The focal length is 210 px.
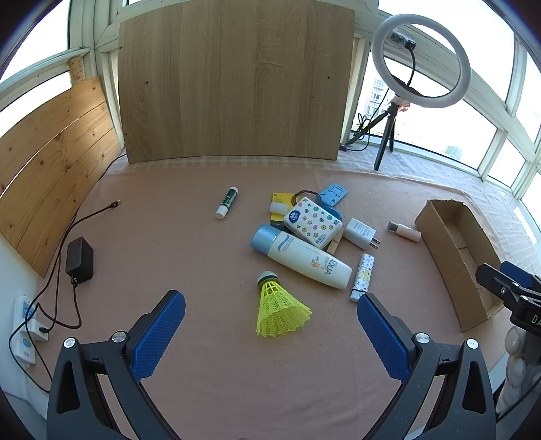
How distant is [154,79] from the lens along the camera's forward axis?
0.324 m

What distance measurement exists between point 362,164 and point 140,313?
57.5 cm

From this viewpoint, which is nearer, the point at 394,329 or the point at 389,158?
the point at 394,329

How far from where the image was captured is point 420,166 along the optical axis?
555 mm

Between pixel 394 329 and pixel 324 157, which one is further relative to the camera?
pixel 324 157

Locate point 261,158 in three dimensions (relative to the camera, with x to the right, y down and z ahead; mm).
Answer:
(-23, -171, 472)

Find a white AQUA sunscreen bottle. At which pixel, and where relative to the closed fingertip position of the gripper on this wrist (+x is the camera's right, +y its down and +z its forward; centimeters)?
[301, 256], offset (3.9, -0.1, 13.9)

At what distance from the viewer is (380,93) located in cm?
46.1

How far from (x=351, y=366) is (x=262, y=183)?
349 mm

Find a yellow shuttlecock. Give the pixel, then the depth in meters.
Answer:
[279,310], 0.194 meters

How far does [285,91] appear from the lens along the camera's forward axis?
14.93 inches

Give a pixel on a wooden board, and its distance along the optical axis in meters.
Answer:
[233,81], 0.357 meters

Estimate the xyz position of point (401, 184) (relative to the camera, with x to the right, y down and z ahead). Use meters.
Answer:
(0.338, -0.118, 0.454)

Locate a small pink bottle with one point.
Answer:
(406, 232)

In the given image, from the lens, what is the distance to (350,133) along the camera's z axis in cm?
54.2

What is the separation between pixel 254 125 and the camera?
0.428 metres

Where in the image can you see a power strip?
(22, 333)

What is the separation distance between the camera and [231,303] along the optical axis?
248mm

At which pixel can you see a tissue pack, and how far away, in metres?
(313, 222), 0.302 metres

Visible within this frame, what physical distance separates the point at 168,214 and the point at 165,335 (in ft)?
0.986

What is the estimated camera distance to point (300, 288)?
0.881ft

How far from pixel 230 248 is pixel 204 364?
16.8 cm

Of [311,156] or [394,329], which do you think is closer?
[394,329]
